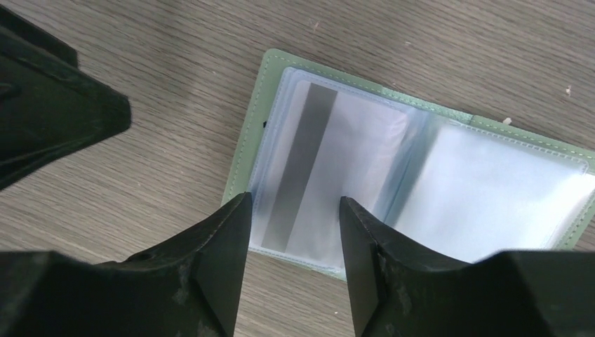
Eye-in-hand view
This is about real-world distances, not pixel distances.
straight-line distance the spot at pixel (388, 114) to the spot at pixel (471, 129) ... 4 centimetres
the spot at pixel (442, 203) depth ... 15 centimetres
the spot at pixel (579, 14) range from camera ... 13 centimetres
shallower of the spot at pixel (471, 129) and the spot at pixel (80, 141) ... the spot at pixel (80, 141)
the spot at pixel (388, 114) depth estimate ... 14 centimetres
